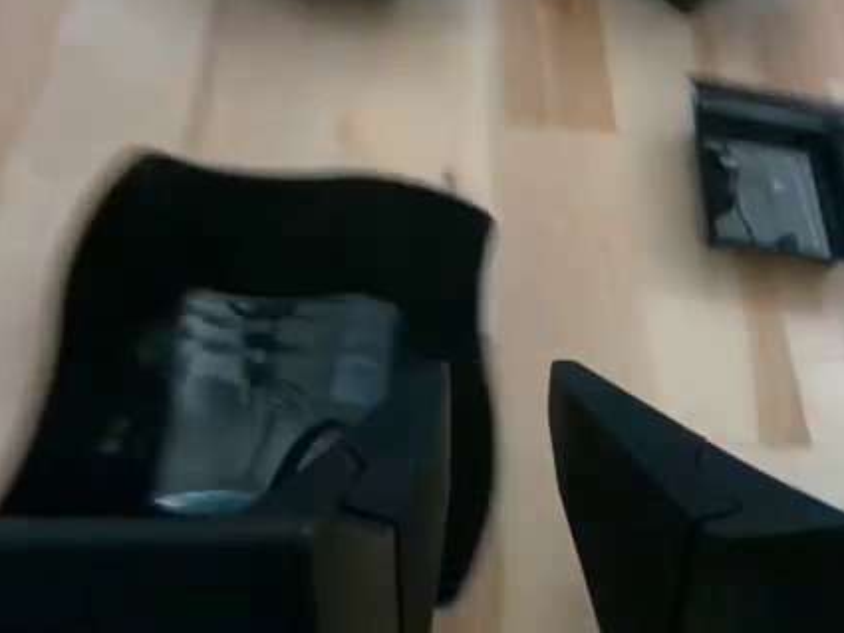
1. Robot, how far up or down in your own frame do you need to shift to line up with the small square plate at pixel (789, 195)? Roughly is fine. Spell it out.
up by one centimetre
2. What's the approach distance from the fingertips to the small square plate at pixel (789, 195)? Roughly is fine. Spell it out.
eleven centimetres
3. In this image, is the wavy square plate at pixel (273, 346) less than 4 centimetres from the tips of the fingers? Write 1 for yes and 0 for no.
0
4. What lateral offset separates the small square plate at pixel (789, 195) from the gripper's fingertips? Roughly is fine. Spell it out.
right by ten centimetres
